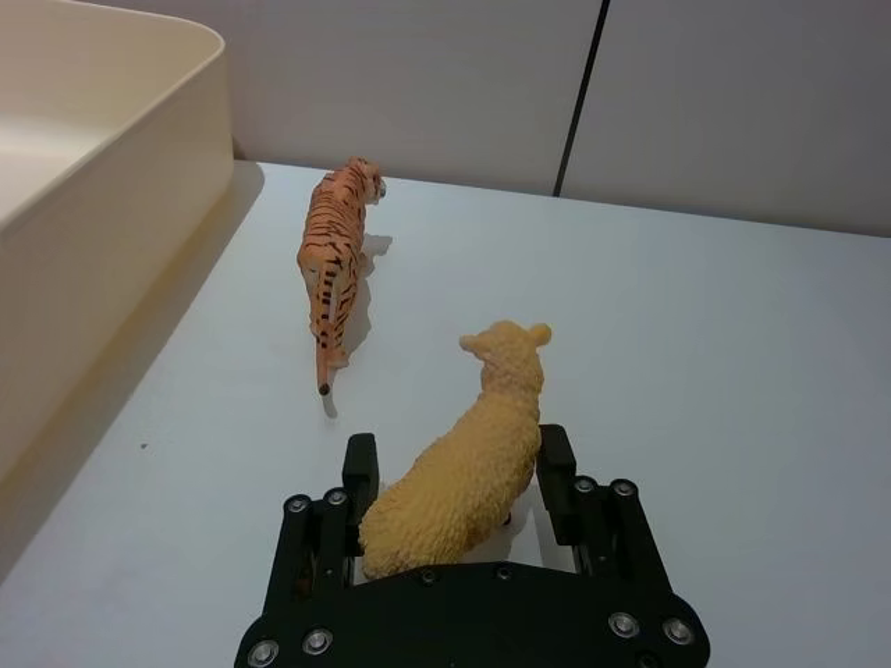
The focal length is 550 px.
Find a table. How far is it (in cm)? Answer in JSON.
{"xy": [668, 320], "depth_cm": 28.7}
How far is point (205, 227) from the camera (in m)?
0.297
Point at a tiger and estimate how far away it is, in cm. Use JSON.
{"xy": [336, 251], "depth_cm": 21.2}
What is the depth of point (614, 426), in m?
0.227
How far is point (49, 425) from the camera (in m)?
0.195
